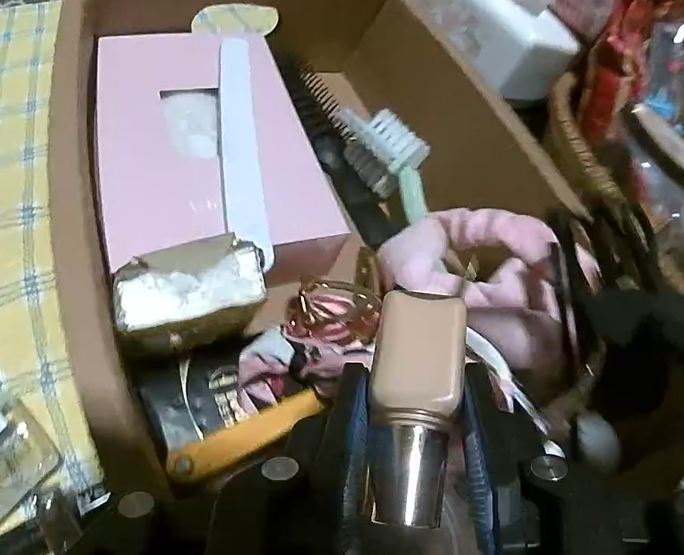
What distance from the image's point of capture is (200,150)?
234 mm

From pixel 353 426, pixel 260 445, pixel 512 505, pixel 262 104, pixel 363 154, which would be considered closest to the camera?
pixel 512 505

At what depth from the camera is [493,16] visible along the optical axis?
370mm

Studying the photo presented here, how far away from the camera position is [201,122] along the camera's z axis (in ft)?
0.801

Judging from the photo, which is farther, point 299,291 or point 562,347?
point 299,291

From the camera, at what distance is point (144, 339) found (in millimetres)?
155

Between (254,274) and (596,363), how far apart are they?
0.405ft

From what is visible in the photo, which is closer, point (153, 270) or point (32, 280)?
point (153, 270)

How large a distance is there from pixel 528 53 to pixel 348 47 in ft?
0.528

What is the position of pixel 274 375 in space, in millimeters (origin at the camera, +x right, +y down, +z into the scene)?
(-28, 40, 192)

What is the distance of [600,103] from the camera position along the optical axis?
1.240ft

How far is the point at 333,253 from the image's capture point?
242mm

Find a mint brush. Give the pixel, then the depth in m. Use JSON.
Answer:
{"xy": [389, 152], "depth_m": 0.275}

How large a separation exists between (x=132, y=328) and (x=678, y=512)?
149 mm

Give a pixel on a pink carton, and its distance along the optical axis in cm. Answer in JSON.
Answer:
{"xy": [200, 160], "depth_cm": 22.6}

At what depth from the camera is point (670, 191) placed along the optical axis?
13.11 inches

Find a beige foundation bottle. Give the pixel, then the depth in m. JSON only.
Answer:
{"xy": [419, 353], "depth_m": 0.112}

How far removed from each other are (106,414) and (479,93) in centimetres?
25.0

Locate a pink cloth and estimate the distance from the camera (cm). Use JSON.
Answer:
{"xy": [494, 253], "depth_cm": 23.7}

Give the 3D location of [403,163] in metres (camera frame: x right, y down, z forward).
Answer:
(0.036, -0.068, 0.279)

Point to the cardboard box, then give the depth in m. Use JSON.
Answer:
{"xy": [70, 144], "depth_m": 0.149}

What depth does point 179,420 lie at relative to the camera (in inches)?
6.86
